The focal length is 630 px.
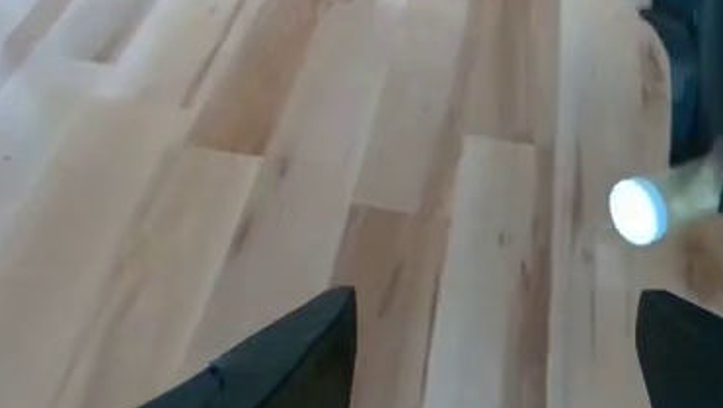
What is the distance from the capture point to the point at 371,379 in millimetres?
227

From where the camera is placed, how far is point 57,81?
1.071 ft

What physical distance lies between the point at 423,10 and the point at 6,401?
26.3 centimetres

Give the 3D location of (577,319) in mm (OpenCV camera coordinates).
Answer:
(84, 45, 236)

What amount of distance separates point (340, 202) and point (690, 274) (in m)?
0.150

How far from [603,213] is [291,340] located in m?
0.214

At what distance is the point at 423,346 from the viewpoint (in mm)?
233

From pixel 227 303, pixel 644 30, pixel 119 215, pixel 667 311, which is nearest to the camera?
pixel 667 311

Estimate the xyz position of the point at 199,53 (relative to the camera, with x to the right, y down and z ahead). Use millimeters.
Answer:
(-81, -76, 336)

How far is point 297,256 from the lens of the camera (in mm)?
260

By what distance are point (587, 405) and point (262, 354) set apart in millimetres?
173

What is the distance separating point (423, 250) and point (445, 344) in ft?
0.138

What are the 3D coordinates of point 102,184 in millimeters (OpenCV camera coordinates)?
(-109, -8, 286)

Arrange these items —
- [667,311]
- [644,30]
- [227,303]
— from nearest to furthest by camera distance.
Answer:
1. [667,311]
2. [227,303]
3. [644,30]

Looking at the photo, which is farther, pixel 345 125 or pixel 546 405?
pixel 345 125

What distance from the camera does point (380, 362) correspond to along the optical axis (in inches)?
9.08

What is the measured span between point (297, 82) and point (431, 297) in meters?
0.136

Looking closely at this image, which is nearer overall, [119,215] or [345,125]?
[119,215]

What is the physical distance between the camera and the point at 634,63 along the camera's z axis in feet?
1.056

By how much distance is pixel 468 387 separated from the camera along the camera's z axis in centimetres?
22.2

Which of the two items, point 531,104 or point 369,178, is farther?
point 531,104

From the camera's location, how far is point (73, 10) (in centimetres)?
35.9

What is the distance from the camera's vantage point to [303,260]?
0.258 m
